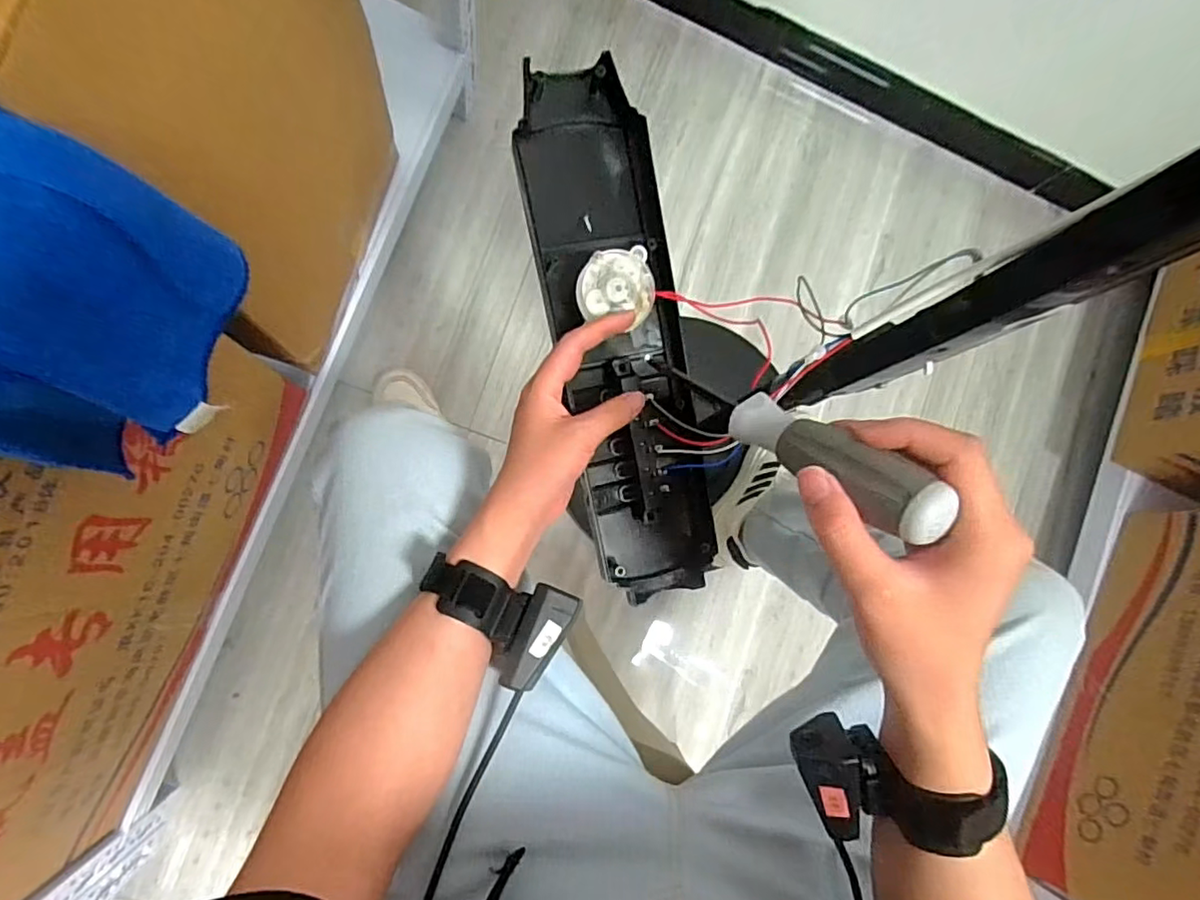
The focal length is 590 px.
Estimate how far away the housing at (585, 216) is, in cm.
42.0
